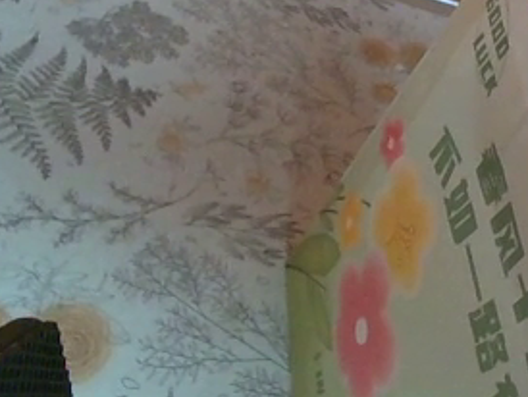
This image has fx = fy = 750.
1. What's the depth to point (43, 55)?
about 47.5 centimetres
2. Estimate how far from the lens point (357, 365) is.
about 33.9 centimetres
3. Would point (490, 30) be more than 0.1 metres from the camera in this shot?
yep
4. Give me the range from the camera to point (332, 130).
about 51.4 centimetres
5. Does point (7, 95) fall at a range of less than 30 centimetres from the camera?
nope
